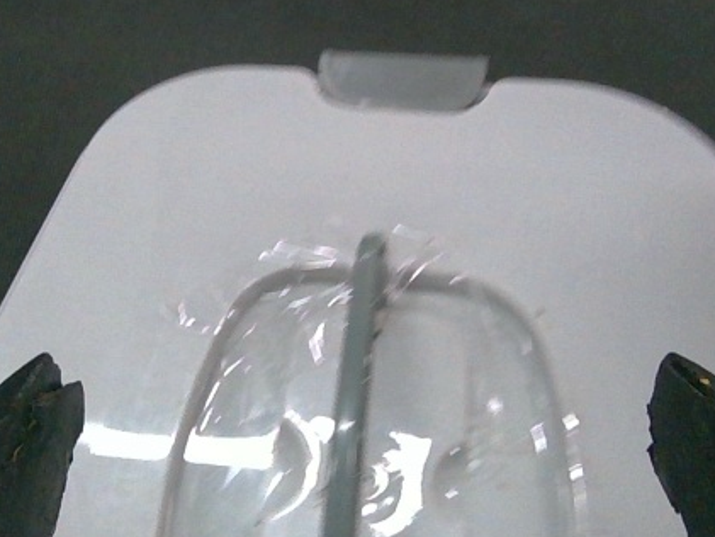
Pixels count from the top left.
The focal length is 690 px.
- Estimate how far from the lens the surface at (294, 379) is.
(A) 9 centimeters (B) 19 centimeters (C) 13 centimeters (D) 27 centimeters
- B
- What distance separates the surface at (435, 381) from the camera?
(A) 28 centimeters (B) 9 centimeters (C) 13 centimeters (D) 19 centimeters
- D
- Depth estimate for the surface at (2, 386), please.
(A) 1 centimeter (B) 4 centimeters (C) 2 centimeters (D) 9 centimeters
- D
